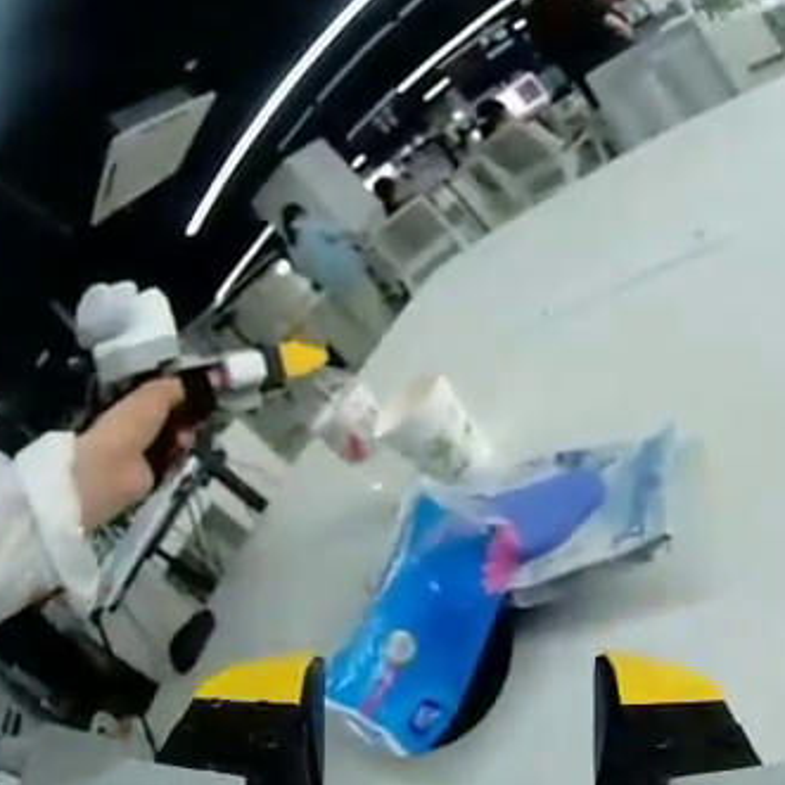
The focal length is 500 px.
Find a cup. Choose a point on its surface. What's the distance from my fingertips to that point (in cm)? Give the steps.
Where the fingertips would meet: pixel (490, 638), depth: about 12.8 cm
Cup: pixel (428, 425), depth: about 38.9 cm
Forward = object depth - fingertip depth = 38.9 - 12.8 = 26.1 cm
Right of the fingertips: about -2.7 cm
Down from the fingertips: about -6.1 cm
Distance = sqrt(forward^2 + right^2 + down^2) = sqrt(26.1^2 + (-2.7)^2 + (-6.1)^2) = 26.9 cm
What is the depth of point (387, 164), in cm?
343.7
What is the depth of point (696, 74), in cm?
109.1
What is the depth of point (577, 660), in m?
0.227
